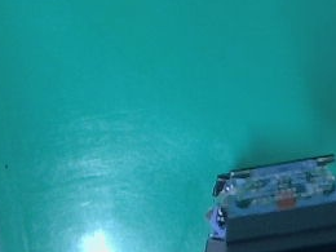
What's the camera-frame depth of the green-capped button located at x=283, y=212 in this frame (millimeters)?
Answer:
154
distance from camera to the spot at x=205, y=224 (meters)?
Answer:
0.260
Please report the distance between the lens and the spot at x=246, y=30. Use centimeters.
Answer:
25.6
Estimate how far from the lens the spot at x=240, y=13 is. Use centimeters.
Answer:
25.7
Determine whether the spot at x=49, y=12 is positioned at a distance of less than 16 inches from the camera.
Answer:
Yes.
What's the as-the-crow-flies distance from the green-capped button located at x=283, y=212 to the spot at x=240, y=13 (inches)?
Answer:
4.9
